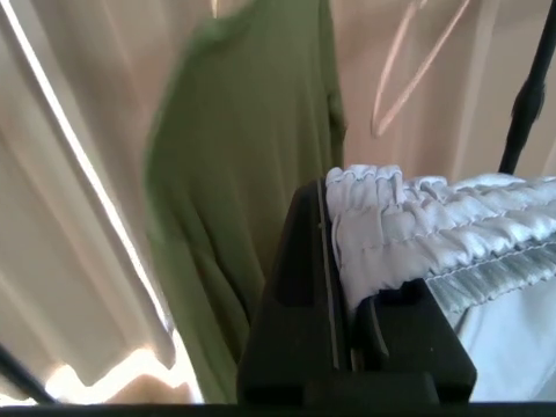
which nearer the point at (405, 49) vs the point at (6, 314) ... the point at (405, 49)
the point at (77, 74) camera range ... 53.6 centimeters
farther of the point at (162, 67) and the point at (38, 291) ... the point at (38, 291)
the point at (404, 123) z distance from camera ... 75.0 centimeters
